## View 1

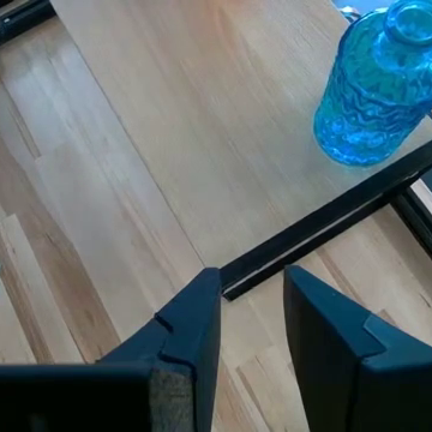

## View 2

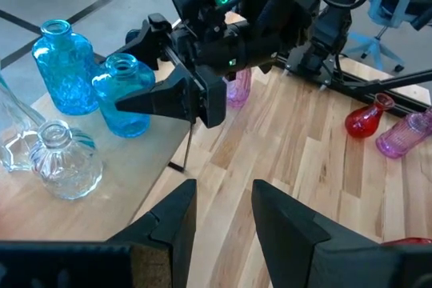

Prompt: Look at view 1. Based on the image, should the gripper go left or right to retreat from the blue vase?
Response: left

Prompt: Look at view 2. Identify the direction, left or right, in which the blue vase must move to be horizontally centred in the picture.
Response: right

